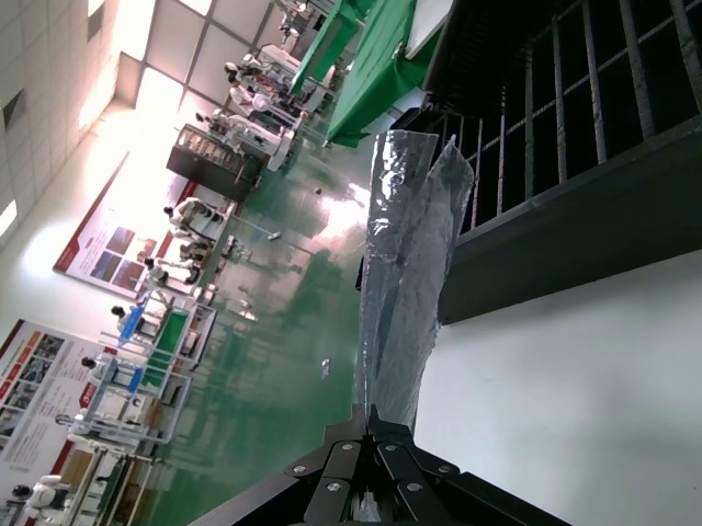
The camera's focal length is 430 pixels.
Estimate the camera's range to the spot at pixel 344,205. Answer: 361.5 centimetres
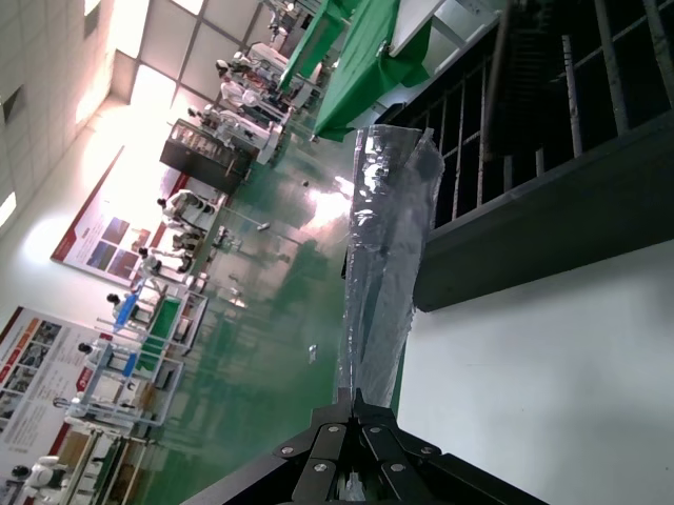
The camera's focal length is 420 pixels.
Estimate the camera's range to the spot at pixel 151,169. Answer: 732.3 centimetres
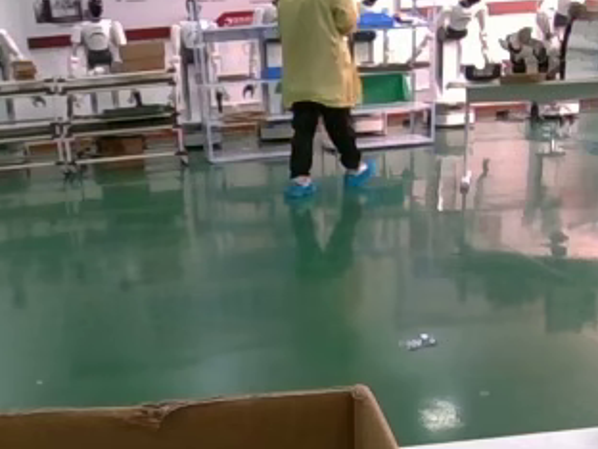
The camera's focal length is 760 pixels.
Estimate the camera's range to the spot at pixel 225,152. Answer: 649.9 centimetres
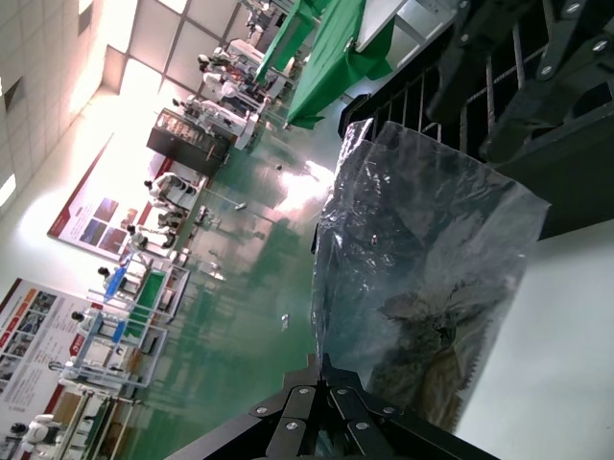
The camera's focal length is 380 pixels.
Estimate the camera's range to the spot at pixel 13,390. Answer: 574.1 centimetres
